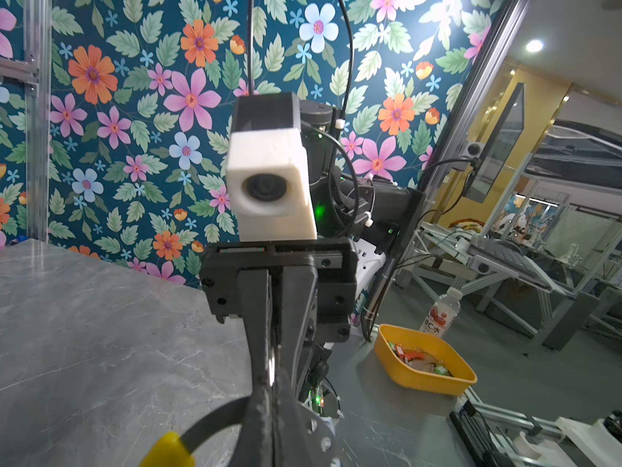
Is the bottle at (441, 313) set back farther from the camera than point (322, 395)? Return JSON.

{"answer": true}

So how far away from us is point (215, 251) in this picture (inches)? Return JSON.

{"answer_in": 7}

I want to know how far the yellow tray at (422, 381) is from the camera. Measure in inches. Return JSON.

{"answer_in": 27}

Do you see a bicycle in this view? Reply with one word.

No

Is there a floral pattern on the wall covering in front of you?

Yes, there is.

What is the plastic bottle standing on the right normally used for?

Holding a drink

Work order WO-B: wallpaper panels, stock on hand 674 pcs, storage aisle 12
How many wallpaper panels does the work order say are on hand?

674 pcs

